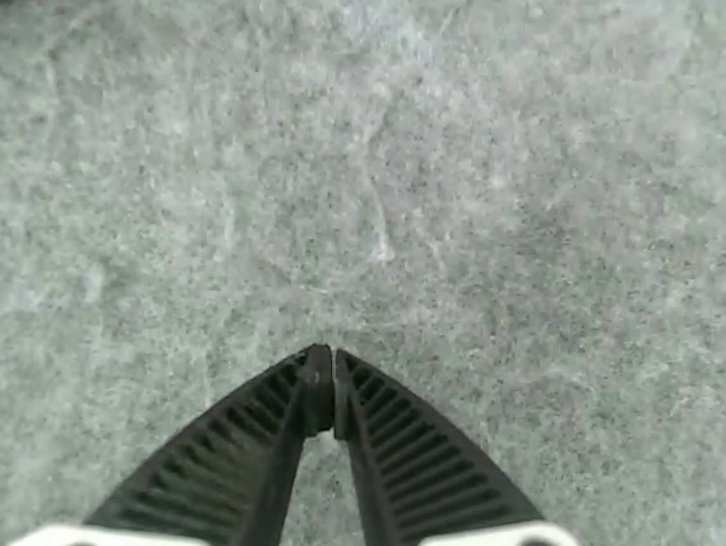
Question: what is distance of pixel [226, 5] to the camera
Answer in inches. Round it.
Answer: It's about 5 inches away.

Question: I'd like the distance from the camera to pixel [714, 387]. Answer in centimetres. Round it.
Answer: 16 centimetres.

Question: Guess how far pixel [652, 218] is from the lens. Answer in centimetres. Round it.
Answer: About 16 centimetres.

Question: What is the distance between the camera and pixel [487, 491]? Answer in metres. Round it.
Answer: It's about 0.09 metres away.

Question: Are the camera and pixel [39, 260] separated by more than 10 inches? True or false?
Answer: false

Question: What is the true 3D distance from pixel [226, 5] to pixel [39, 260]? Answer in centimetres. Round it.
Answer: About 7 centimetres apart.

